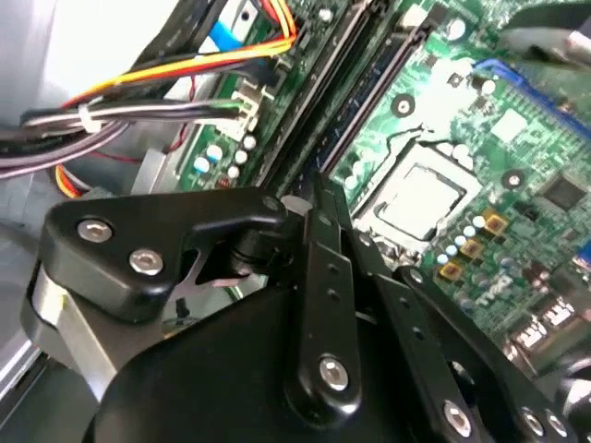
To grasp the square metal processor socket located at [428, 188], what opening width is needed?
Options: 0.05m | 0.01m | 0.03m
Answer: 0.05m
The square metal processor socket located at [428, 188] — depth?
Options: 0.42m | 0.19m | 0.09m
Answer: 0.19m
